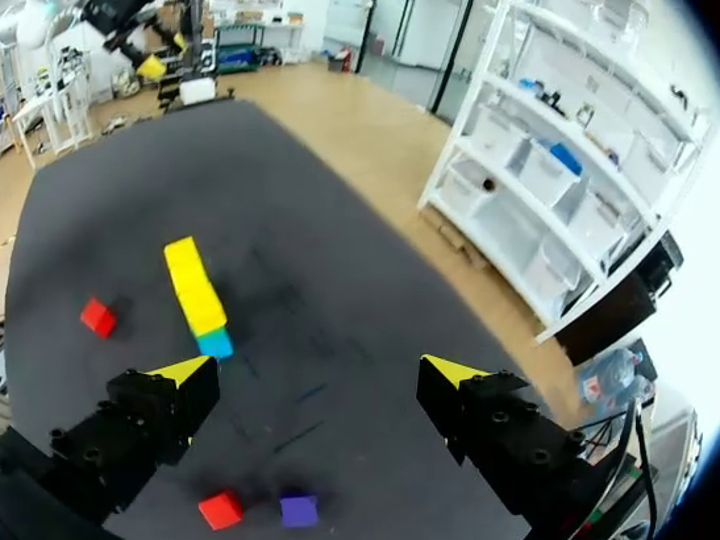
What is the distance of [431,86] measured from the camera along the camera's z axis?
2.870 m

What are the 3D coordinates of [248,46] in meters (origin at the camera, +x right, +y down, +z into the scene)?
(-1.170, -2.515, 2.179)

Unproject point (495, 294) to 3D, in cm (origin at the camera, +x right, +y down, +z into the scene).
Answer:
(78.6, 14.3, 147.1)

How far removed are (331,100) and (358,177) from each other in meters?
1.346

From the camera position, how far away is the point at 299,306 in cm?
32.9

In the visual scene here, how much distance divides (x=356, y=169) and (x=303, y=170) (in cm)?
142.8

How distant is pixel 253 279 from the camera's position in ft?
1.090

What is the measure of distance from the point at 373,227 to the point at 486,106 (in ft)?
3.890

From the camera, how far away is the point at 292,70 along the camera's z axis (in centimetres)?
294.1

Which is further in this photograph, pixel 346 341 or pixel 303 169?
pixel 303 169

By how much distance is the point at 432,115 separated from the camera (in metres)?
2.957

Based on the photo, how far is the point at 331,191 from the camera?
47.1 cm

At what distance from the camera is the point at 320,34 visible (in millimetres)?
2957

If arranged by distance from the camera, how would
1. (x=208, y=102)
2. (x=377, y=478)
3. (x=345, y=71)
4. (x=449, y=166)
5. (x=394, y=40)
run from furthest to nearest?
1. (x=345, y=71)
2. (x=394, y=40)
3. (x=208, y=102)
4. (x=449, y=166)
5. (x=377, y=478)

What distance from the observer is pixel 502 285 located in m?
1.528

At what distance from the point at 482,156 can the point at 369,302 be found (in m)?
1.231

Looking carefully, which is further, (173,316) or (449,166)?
(449,166)
